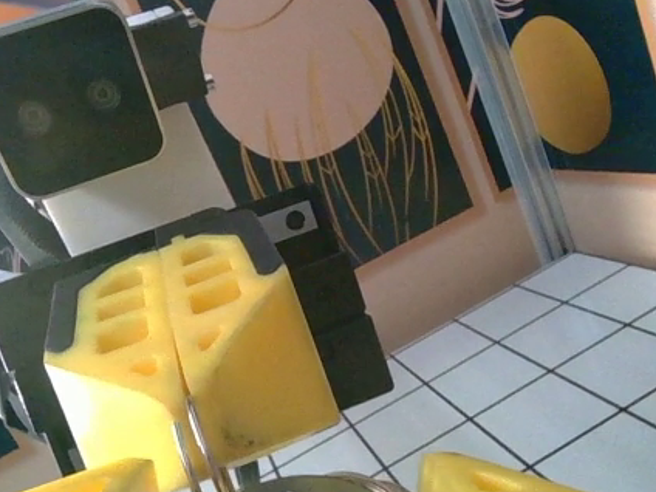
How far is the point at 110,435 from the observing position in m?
0.103

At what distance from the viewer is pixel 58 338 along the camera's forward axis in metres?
0.117

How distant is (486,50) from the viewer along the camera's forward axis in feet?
2.771

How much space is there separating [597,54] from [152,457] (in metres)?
0.737

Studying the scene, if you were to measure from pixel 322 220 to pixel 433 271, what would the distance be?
72.6 centimetres

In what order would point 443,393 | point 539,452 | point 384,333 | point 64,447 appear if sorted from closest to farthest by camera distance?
point 64,447 → point 539,452 → point 443,393 → point 384,333

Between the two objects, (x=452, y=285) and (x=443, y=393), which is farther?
(x=452, y=285)

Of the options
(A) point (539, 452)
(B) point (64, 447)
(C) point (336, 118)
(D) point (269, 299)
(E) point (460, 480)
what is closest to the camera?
(E) point (460, 480)

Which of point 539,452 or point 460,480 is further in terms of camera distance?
point 539,452

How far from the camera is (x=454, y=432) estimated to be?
624 mm

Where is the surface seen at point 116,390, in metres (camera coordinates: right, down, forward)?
(-0.035, 0.024, 0.099)

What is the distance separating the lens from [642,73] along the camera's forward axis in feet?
2.195

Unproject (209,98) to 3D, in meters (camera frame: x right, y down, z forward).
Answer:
(-0.151, -0.187, 0.769)

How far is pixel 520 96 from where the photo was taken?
86.3 cm

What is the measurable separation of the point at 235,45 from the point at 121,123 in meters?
0.657

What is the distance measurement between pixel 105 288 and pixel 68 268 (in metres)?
0.033

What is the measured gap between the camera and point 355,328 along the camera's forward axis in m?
0.178

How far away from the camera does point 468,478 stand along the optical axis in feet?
0.264

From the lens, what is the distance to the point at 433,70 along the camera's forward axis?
852 mm

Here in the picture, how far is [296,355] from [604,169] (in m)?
0.771

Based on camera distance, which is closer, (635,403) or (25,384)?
(25,384)

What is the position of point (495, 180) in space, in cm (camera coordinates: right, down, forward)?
(23.9, -9.4, 90.3)

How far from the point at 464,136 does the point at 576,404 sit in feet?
1.379
